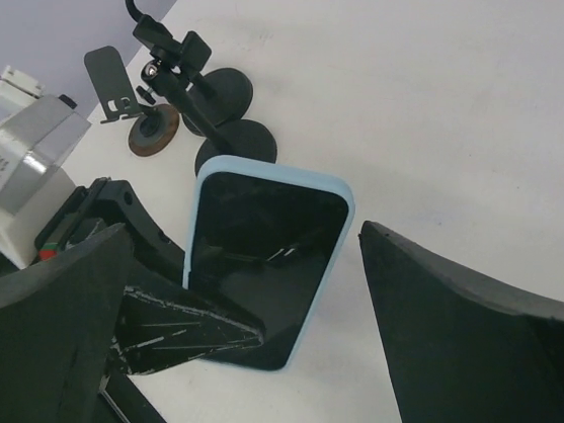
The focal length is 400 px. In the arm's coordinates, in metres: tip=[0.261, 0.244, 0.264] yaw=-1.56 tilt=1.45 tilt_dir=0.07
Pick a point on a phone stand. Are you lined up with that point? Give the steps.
Phone stand: pixel (221, 93)
Where the gripper would land if lowered vertically: (310, 285)
Gap right in the picture ≈ -0.154 m
Gap up in the picture ≈ 0.338 m
Picture right, in the arm's axes = (cos(yaw), sin(yaw)) = (cos(-1.56), sin(-1.56)) = (0.011, -1.000)
Picture up, in the arm's axes = (-sin(yaw), cos(yaw)) = (1.000, 0.011)
Move = gap right * picture right + gap up * picture up = -0.154 * (0.011, -1.000) + 0.338 * (1.000, 0.011) = (0.336, 0.158) m
New position = tip + move = (0.261, 0.244) + (0.336, 0.158) = (0.597, 0.402) m
Distance to move = sqrt(0.336^2 + 0.158^2) = 0.371 m
Lined up (within 0.02 m)? 0.371 >= 0.02, so no
